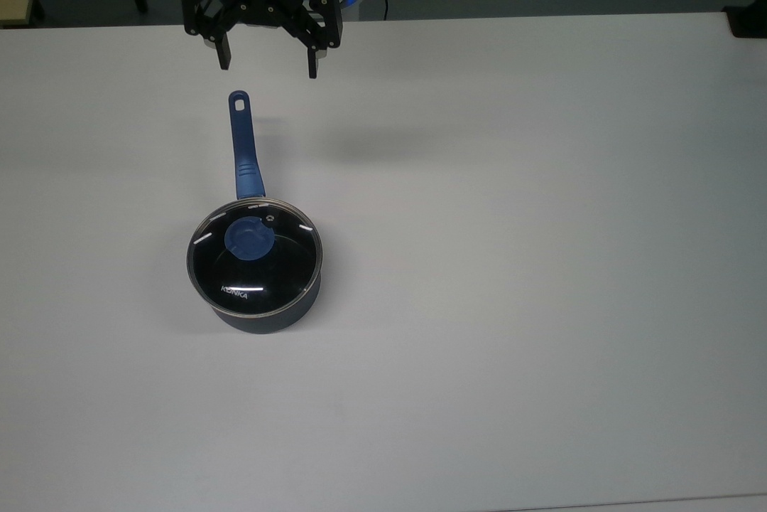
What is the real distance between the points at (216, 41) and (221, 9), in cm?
3.3
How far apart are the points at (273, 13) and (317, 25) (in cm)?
5.5
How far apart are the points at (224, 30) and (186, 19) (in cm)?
3.8
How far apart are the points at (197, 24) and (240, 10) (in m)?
0.056
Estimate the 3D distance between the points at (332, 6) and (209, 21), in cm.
12.9
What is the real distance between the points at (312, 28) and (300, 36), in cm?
2.4
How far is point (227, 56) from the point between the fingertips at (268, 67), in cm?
4.3
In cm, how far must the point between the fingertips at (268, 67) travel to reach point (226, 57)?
4.4
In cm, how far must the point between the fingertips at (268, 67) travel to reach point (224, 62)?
4.5
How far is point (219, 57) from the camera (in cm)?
64.3
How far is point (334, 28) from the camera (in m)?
0.597
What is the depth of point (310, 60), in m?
0.636
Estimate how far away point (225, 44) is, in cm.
64.4
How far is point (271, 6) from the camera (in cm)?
57.3
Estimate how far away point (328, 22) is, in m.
0.591
